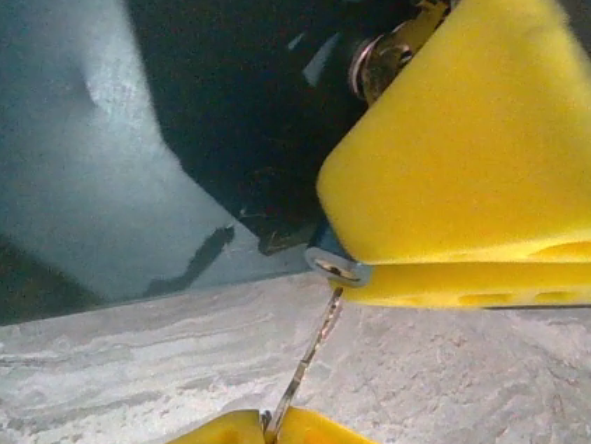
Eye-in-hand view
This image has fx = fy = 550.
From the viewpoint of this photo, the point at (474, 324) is 30.3 centimeters away.
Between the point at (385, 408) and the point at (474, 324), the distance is 9.8 centimeters.
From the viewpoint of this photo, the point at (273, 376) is 19.8 centimeters away.
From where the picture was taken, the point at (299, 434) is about 8.1 centimeters away.
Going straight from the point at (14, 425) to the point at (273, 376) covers 9.0 centimeters.
